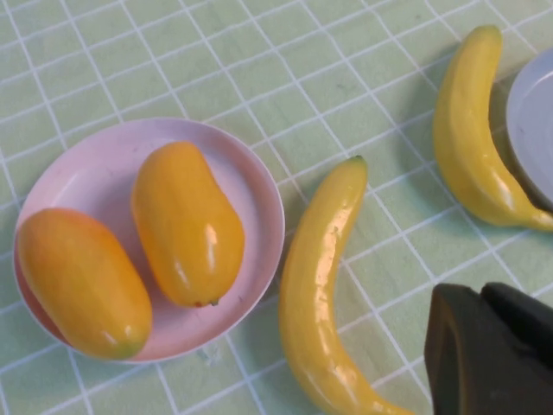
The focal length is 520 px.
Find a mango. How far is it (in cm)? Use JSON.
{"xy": [81, 276], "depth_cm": 30.4}
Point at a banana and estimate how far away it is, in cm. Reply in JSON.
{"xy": [475, 173], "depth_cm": 35.2}
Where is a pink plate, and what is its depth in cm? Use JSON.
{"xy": [89, 181], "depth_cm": 39.8}
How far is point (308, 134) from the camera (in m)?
0.411
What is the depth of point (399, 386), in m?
0.326
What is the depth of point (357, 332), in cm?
34.1
